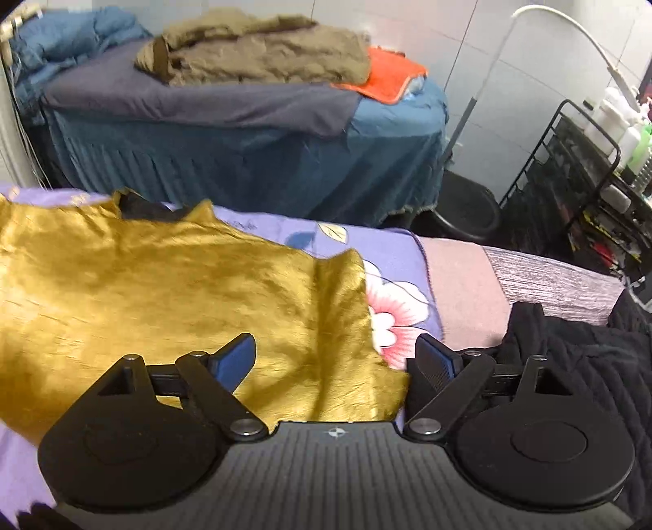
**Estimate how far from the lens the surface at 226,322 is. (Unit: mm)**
195 millimetres

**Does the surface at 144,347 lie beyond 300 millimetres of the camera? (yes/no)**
No

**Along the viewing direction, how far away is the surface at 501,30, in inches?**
27.4 inches

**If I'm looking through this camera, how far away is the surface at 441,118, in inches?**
24.4 inches

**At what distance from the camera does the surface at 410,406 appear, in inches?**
8.2 inches

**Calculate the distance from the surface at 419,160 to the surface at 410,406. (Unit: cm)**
56.9 centimetres

